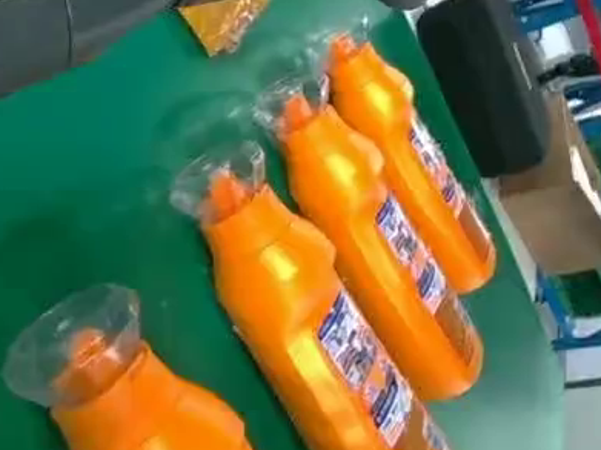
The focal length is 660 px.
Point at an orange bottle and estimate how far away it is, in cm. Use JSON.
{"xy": [372, 88], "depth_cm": 55.1}
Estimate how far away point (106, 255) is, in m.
0.35
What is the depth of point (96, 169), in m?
0.36
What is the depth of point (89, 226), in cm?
34.7
